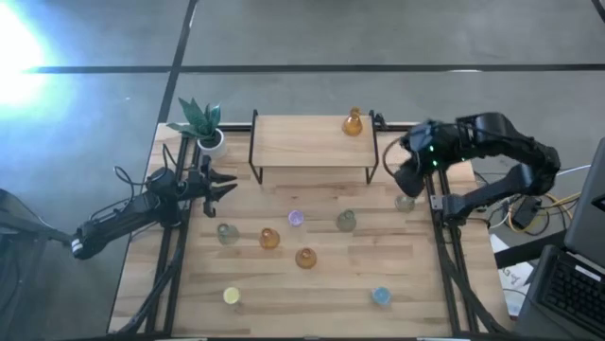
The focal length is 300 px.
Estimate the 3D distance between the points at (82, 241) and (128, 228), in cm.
11.3
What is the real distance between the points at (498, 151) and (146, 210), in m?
0.862
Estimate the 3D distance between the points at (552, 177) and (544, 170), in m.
0.033
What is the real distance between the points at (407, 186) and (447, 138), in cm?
13.6
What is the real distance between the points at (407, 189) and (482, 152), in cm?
16.8
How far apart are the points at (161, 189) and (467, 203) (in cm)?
85.5
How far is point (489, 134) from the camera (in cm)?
54.0
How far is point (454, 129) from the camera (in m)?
0.572
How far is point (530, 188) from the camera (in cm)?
69.0
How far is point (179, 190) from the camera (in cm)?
86.7
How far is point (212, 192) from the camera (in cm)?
85.8
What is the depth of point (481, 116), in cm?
56.3
